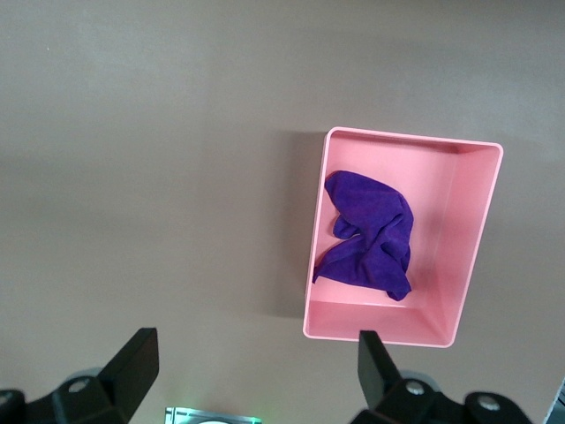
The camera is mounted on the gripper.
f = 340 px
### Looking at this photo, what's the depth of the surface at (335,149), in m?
Around 0.554 metres.

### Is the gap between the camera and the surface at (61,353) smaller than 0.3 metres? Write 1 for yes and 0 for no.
0

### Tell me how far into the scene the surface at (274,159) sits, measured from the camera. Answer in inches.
22.0 inches from the camera.

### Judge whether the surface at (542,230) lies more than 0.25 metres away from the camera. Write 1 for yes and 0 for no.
1

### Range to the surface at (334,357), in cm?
The depth is 66.0 centimetres.

